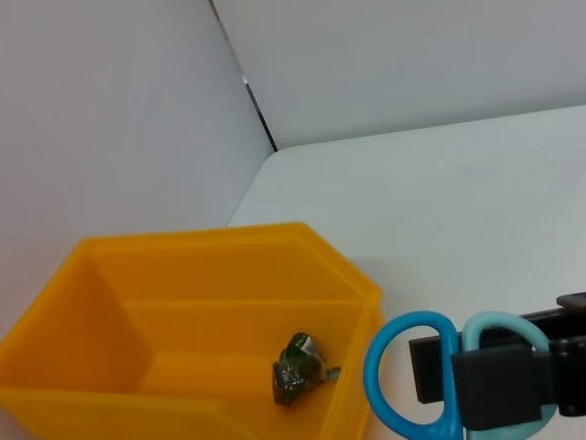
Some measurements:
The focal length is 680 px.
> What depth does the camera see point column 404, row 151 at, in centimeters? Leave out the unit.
66.6
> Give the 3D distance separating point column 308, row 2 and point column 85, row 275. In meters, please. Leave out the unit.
0.336
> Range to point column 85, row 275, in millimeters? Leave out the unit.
494
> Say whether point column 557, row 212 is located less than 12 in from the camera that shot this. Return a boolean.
False
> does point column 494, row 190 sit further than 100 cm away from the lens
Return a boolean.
False
